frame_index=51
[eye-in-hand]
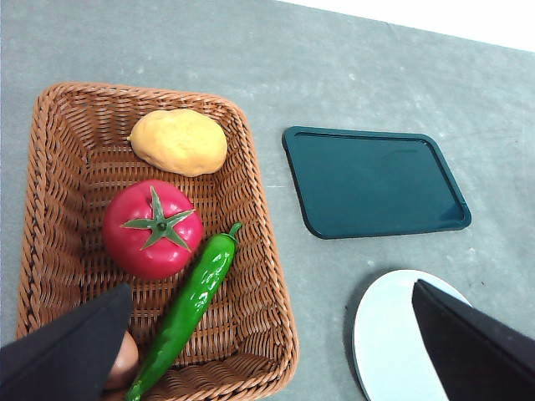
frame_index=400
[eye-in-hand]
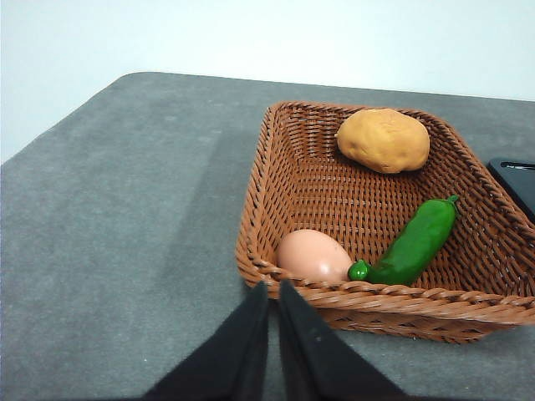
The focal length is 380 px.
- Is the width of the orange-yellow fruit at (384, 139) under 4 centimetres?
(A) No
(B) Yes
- A
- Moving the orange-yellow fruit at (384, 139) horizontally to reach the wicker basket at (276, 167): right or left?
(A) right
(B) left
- B
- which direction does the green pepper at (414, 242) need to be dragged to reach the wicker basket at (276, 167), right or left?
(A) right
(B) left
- B
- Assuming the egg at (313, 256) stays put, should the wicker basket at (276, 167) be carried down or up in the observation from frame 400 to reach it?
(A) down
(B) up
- A
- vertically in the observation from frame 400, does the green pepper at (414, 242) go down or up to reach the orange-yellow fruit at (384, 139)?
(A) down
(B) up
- B
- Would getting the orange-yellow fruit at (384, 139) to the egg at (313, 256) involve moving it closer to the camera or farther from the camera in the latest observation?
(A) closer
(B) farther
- A
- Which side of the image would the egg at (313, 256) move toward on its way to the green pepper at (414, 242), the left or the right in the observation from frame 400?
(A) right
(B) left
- A
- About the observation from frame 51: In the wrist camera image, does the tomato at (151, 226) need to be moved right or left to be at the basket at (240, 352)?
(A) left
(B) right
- B
